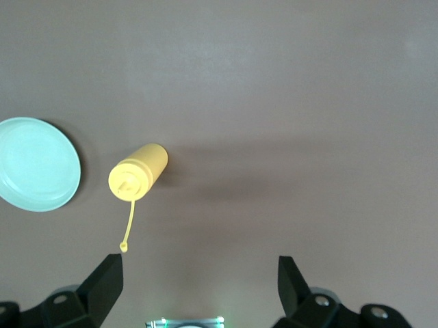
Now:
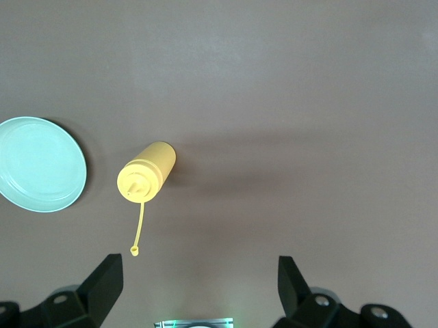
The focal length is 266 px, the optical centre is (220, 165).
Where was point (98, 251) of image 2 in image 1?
[91, 251]
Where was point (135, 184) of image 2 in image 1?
[125, 182]
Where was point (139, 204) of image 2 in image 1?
[129, 202]
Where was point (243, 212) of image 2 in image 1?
[234, 213]
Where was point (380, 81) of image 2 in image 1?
[365, 87]
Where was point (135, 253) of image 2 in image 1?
[125, 250]
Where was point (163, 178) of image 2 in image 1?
[154, 177]
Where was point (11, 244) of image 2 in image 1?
[6, 243]
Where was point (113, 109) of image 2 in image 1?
[108, 111]
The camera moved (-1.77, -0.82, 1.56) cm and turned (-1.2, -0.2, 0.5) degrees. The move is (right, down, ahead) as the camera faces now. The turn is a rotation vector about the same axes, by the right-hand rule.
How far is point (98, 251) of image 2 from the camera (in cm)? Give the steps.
Same point in image 1: (91, 251)
Lens distortion: small
Without the rotation = (91, 251) rotated by (1.2, 0.2, -0.5) degrees = (94, 246)
Parallax in y = 246 − 251 = -5 px, too small to triangulate
Depth ≈ 60.7 cm
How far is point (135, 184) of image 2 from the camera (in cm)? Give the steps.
Same point in image 1: (125, 182)
Lens distortion: small
Without the rotation = (125, 182) rotated by (1.2, 0.2, -0.5) degrees = (126, 177)
Parallax in x = 126 − 135 = -9 px, too small to triangulate
Depth ≈ 38.1 cm
